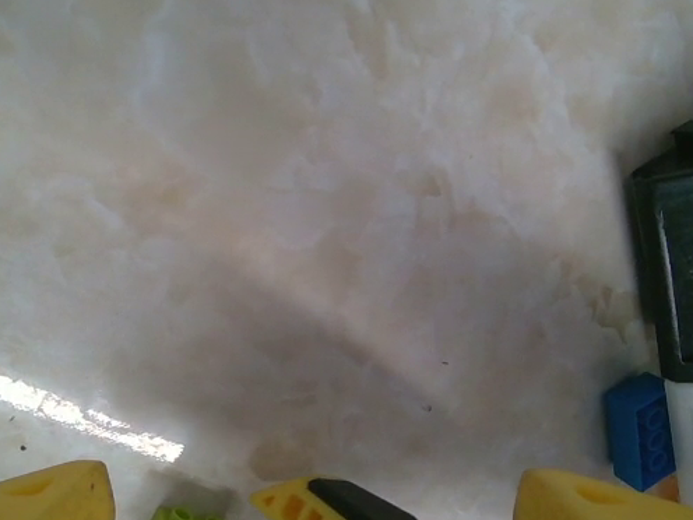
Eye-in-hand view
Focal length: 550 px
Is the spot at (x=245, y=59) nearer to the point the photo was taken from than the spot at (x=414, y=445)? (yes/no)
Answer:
Yes
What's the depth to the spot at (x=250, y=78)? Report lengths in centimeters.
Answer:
20.2 centimetres.
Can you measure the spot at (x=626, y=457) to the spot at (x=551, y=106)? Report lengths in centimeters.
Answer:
21.1 centimetres
